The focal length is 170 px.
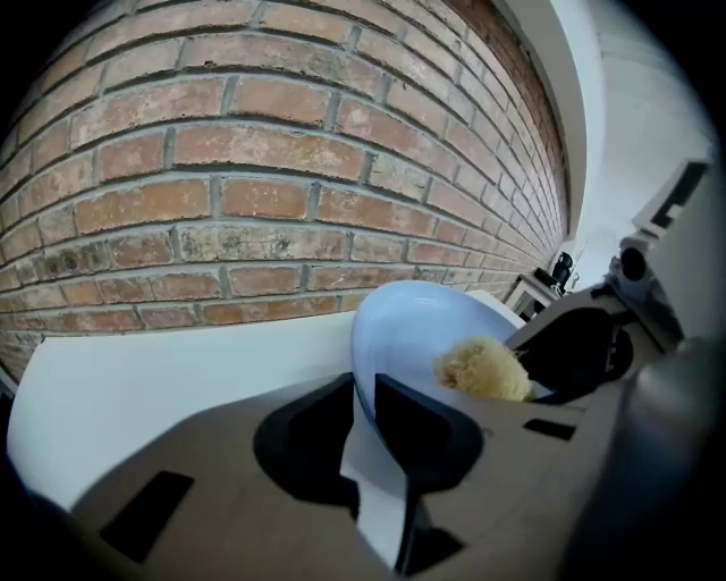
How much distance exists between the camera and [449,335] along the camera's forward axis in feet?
0.630

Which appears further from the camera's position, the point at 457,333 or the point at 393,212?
the point at 393,212

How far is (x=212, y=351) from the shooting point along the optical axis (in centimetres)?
11.8

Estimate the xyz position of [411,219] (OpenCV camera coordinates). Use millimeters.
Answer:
(90, -131, 295)

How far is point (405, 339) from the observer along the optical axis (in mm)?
166

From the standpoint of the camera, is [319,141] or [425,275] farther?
[425,275]

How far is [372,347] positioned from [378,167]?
23.9 centimetres

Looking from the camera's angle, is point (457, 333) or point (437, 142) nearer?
point (457, 333)

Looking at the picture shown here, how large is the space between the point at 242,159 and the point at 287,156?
0.175ft

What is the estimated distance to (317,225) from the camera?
231 mm

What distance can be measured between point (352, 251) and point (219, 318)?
0.254m

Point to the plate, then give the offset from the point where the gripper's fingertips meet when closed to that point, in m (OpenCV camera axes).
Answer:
(414, 325), offset (0.051, -0.015, 0.074)

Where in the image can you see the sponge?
(482, 369)

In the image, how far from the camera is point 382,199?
0.816 ft

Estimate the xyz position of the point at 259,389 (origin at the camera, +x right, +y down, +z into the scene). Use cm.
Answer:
(-8.1, 7.8, 11.3)

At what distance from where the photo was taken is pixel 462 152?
0.813 feet

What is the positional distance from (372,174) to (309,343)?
0.237 m

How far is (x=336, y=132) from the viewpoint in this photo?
0.167 metres

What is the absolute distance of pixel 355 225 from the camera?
0.257 meters
